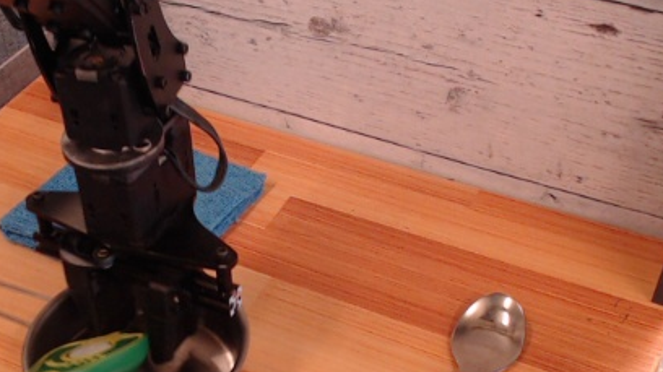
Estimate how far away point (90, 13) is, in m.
0.313
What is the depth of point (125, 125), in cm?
36.5
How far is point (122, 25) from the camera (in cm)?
33.5
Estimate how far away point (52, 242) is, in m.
0.439
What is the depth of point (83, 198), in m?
0.399
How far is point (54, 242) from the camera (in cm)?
43.9
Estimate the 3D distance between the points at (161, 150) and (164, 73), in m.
0.036
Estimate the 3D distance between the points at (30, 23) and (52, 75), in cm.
2.6
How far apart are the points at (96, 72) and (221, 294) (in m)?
0.105
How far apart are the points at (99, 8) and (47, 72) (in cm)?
5.8
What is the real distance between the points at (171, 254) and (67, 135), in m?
0.062
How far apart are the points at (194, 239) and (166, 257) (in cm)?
1.4
